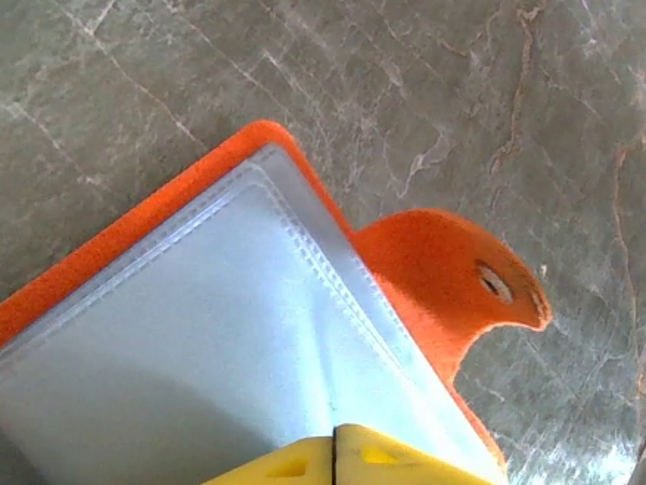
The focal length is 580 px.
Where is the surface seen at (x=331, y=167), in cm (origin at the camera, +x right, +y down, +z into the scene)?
(0.2, -1.6, 12.6)

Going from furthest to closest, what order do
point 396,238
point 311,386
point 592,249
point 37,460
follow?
point 592,249
point 396,238
point 311,386
point 37,460

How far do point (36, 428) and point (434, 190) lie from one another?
102 mm

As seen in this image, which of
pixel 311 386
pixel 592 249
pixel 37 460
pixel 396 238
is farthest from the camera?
pixel 592 249

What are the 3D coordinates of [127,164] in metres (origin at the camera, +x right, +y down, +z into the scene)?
(-0.033, -0.013, 0.099)

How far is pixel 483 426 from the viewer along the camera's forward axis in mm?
142

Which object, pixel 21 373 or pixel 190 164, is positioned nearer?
pixel 21 373

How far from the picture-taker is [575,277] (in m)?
0.18

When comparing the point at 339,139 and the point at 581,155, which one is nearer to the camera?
the point at 339,139

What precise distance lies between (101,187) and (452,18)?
0.11 meters

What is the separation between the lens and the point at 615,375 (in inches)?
7.30

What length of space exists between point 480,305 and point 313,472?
61 millimetres

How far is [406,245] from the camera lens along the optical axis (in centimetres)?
12.3

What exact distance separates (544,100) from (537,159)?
0.89 inches

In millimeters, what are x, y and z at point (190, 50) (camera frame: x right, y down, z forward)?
(-25, -36, 109)

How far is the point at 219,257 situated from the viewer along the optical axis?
0.09m

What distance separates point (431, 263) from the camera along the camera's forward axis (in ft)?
0.40

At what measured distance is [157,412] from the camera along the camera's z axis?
83mm

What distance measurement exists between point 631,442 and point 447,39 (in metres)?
0.14

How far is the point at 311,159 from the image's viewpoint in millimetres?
123

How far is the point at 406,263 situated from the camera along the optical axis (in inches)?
4.82

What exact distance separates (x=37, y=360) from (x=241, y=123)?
0.06 meters
